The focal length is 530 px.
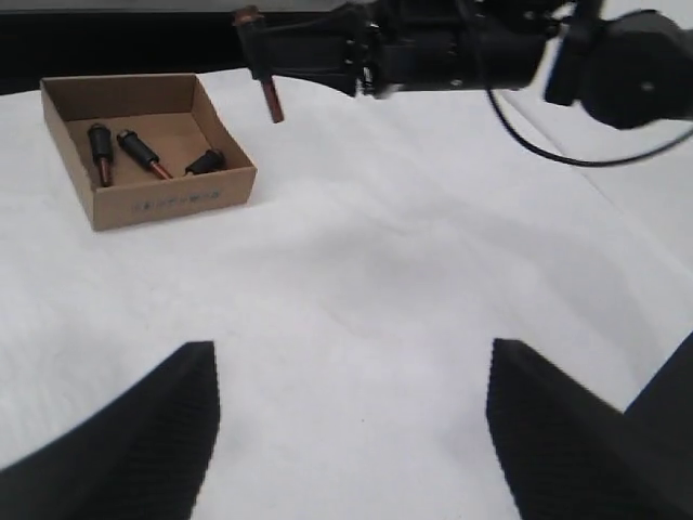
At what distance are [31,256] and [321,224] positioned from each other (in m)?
0.256

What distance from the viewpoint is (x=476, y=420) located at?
1.547 ft

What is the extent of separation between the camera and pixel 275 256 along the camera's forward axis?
0.506 m

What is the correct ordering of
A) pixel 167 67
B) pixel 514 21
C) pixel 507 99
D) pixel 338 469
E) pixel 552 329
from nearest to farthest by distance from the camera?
pixel 514 21 < pixel 338 469 < pixel 552 329 < pixel 167 67 < pixel 507 99

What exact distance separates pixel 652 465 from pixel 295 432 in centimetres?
36.7

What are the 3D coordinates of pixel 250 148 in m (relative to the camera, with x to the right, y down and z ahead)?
(-0.106, -0.096, 0.584)

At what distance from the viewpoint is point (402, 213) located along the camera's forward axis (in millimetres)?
605

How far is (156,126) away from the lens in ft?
1.824

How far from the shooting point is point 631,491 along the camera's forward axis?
65 millimetres

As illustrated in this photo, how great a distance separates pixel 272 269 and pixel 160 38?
0.314 meters

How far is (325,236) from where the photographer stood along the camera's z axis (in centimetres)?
54.3

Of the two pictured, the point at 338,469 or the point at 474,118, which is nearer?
the point at 338,469

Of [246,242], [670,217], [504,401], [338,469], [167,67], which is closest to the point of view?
[504,401]

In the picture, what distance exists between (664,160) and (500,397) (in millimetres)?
744

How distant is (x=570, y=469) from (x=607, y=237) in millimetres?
716

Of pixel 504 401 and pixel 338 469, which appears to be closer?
pixel 504 401

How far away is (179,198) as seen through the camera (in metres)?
0.477

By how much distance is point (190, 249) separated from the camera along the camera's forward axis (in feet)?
1.565

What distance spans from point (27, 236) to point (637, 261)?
2.290ft

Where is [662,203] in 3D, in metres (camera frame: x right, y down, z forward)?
(0.433, -0.046, 0.743)

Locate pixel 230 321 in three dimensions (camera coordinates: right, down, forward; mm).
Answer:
(-98, 71, 447)

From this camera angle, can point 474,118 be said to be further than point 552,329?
Yes

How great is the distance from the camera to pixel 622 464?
0.071 m
